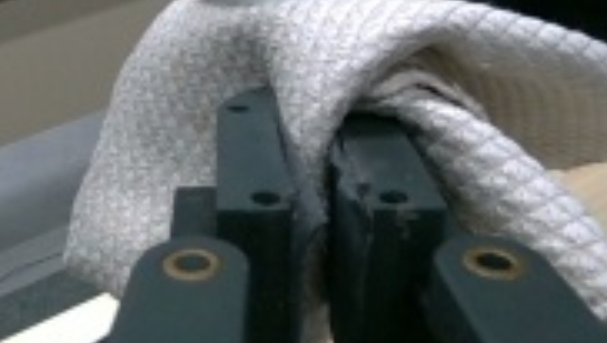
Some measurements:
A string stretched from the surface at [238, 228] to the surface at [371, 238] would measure 1.4 cm.
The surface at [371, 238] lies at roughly 7.8 cm from the camera.
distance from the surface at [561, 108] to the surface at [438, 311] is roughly 5.9 cm
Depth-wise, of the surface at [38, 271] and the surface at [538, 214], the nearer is the surface at [538, 214].
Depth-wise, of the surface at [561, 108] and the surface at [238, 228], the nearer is the surface at [238, 228].
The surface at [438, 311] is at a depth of 7.3 cm.
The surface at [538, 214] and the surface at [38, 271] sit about 185.0 cm from each other.
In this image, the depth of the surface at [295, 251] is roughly 8.2 cm.
